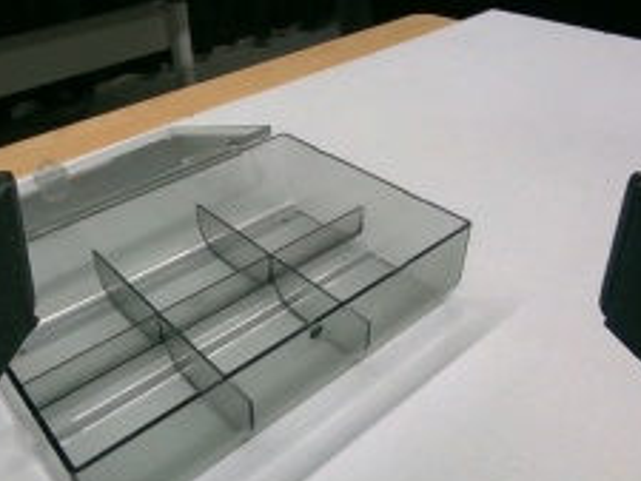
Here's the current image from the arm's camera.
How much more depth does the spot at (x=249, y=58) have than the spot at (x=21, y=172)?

~209.8 centimetres

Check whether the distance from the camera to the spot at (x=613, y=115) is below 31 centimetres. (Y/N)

N

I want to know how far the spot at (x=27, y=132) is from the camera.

~194.8 centimetres

